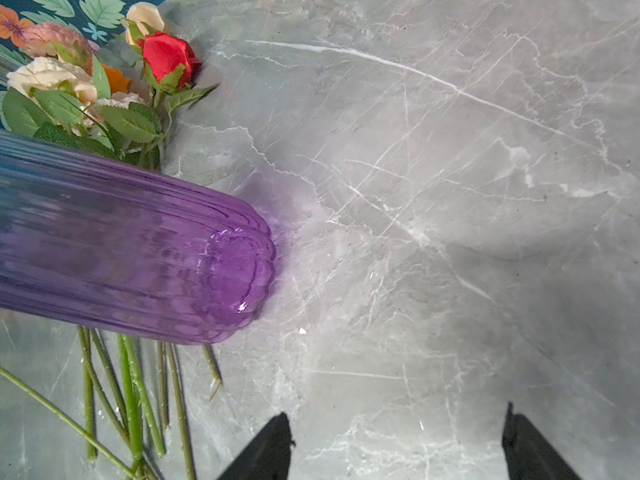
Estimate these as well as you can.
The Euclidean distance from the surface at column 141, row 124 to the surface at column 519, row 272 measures 39.3 cm.
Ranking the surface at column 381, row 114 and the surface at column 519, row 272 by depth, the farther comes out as the surface at column 381, row 114.
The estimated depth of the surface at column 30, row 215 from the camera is 17.3 cm.
